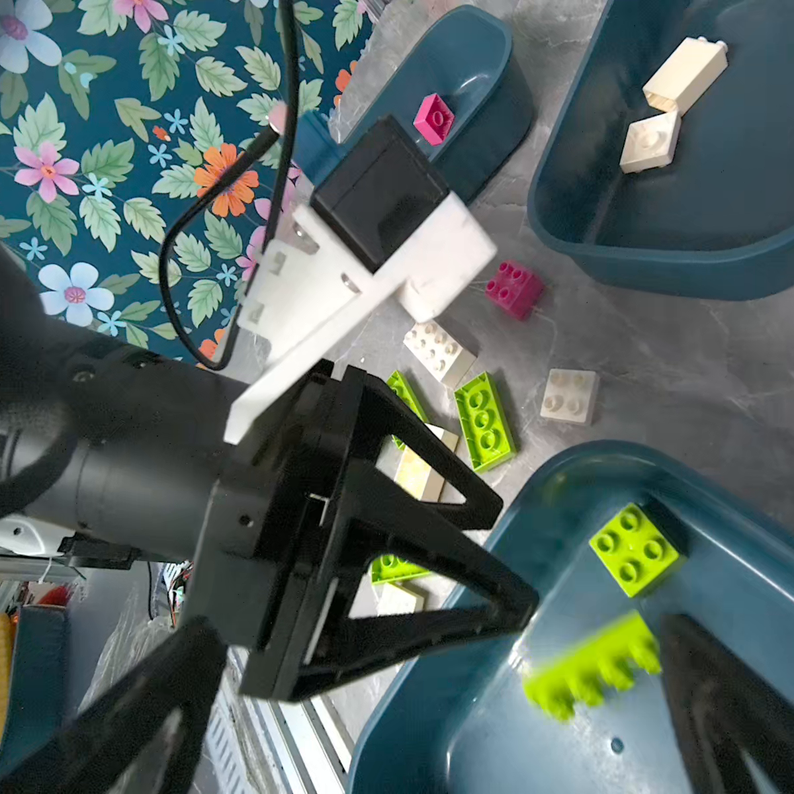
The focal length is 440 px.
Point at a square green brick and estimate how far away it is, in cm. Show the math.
Location: (637, 555)
Edge pixels: (608, 571), (657, 529)
Size in the image = sqrt((657 - 608)^2 + (571 - 529)^2) = 65 px
True size ≈ 3.1 cm
Depth = focal length * true size / size in the image = 440 * 3.1 / 65 = 21.0 cm
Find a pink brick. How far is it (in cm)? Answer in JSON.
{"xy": [513, 288], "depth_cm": 33.0}
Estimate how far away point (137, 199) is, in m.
0.66
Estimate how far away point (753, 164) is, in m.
0.26
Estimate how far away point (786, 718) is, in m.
0.07
